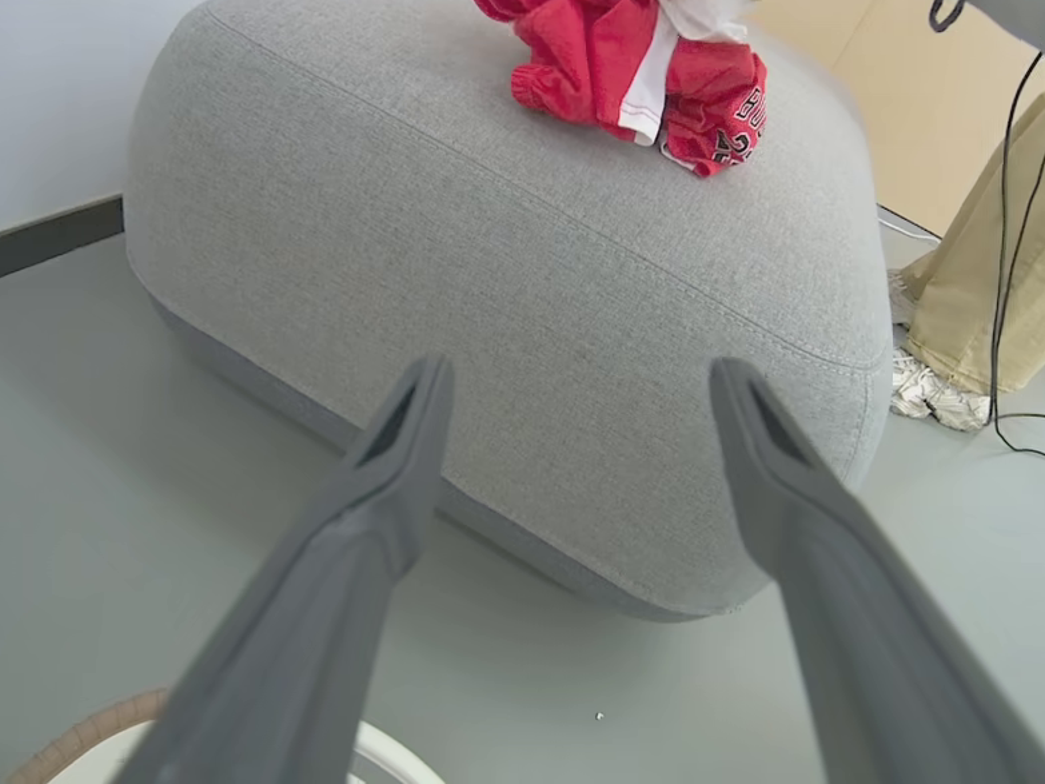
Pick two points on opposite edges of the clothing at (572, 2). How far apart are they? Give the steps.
Real span: about 16.6 cm
Opposite edges: (474, 2), (742, 2)
Apparent span = 742 - 474 = 268 px
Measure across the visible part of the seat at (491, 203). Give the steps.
Real span: about 54.7 cm
Opposite edges: (186, 16), (879, 442)
Apparent span = sqrt((879 - 186)^2 + (442 - 16)^2) = 813 px
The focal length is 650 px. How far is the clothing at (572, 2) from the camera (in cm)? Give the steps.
Depth = focal length * real span / apparent span = 650 * 16.6 / 268 = 40.3 cm
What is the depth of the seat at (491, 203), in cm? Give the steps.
Depth = focal length * real span / apparent span = 650 * 54.7 / 813 = 43.7 cm
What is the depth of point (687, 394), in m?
0.398
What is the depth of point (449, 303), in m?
0.417
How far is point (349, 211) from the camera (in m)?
0.416
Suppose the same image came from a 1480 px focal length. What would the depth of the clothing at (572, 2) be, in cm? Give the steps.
Depth = focal length * real span / apparent span = 1480 * 16.6 / 268 = 91.7 cm
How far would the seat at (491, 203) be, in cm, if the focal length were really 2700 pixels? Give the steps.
Depth = focal length * real span / apparent span = 2700 * 54.7 / 813 = 181.7 cm
